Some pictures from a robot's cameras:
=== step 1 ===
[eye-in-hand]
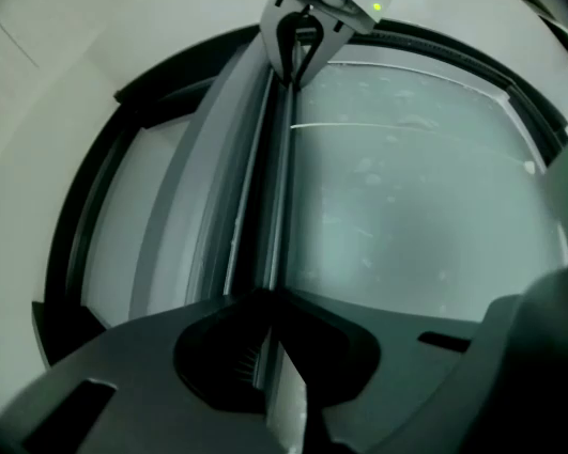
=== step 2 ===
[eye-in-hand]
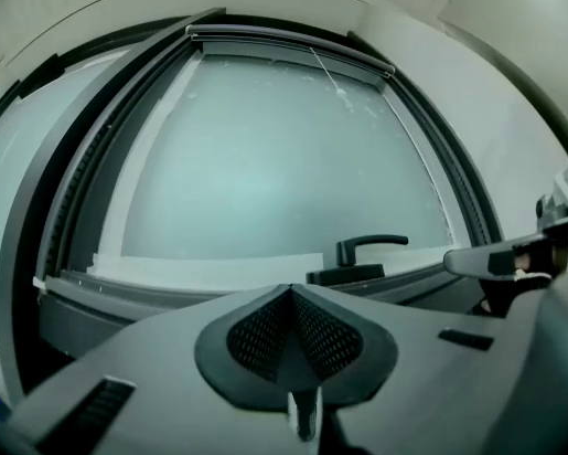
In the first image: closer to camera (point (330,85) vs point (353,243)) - point (353,243)
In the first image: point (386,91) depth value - 24.1 cm
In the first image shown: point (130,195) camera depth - 35.3 cm
